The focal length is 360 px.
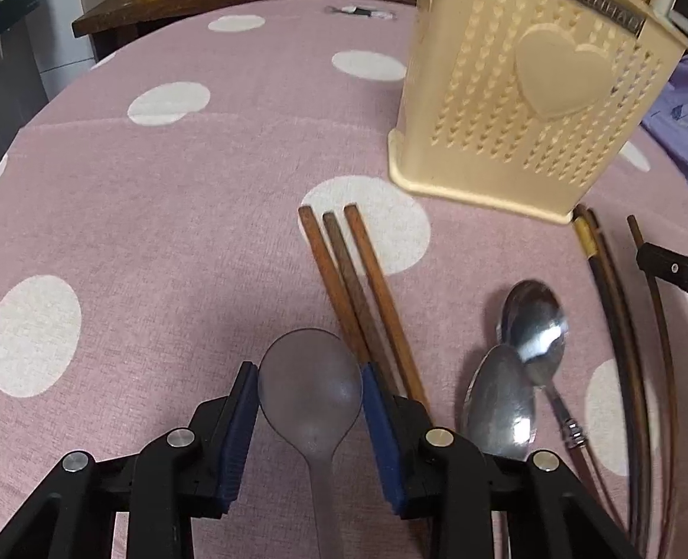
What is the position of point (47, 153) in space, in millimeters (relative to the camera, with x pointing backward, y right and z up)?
(-198, -228, 99)

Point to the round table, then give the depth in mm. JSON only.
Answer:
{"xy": [107, 211], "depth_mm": 175}

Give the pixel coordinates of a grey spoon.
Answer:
(310, 382)

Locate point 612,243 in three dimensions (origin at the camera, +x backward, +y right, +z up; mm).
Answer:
(-215, 202, 26)

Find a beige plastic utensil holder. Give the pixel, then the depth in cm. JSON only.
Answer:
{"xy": [532, 116], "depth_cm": 15.4}

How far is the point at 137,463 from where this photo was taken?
0.199ft

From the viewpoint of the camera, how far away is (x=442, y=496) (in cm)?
6.3

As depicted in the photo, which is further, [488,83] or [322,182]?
[322,182]

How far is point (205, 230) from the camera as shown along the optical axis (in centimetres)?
17.6

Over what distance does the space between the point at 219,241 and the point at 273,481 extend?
0.379 ft

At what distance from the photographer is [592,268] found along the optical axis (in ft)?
0.645

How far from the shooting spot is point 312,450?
0.362 ft

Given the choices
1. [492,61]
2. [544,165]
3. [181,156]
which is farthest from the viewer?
[181,156]

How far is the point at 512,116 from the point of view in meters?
0.157

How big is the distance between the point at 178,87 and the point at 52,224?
0.161m

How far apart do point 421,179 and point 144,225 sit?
158 mm

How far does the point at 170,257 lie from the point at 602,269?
10.07 inches

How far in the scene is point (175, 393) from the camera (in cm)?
13.1

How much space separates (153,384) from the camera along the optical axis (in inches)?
5.17

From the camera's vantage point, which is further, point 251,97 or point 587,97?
point 251,97
